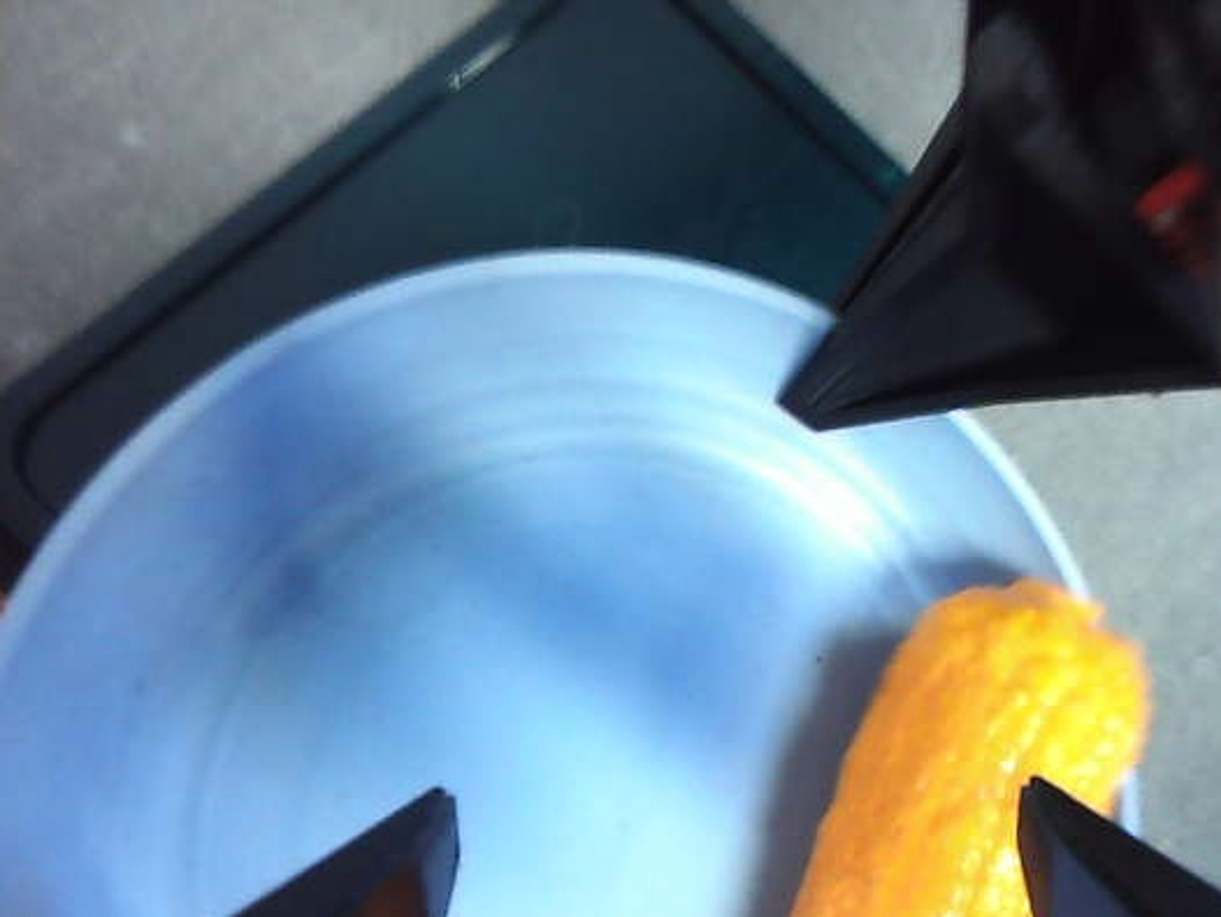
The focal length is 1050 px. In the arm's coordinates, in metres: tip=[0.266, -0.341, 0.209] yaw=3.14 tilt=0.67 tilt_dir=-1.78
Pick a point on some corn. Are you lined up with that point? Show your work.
Corn: at (934, 883)
Going straight down, the gripper lands at: (670, 843)
Gap right in the picture ≈ 0.048 m
Gap up in the picture ≈ -0.009 m
Picture right, in the arm's axes = (cos(yaw), sin(yaw)) = (cos(3.14), sin(3.14)) = (-1.000, 0.002)
Picture up, in the arm's axes = (-sin(yaw), cos(yaw)) = (-0.002, -1.000)
Move = gap right * picture right + gap up * picture up = 0.048 * (-1.000, 0.002) + (-0.009) * (-0.002, -1.000) = (-0.048, 0.009) m
Goal = tip + move = (0.266, -0.341) + (-0.048, 0.009) = (0.218, -0.332) m
Length of the move = sqrt((-0.048)^2 + 0.009^2) = 0.049 m
Lined up (within 0.02 m)? 0.049 >= 0.02, so no
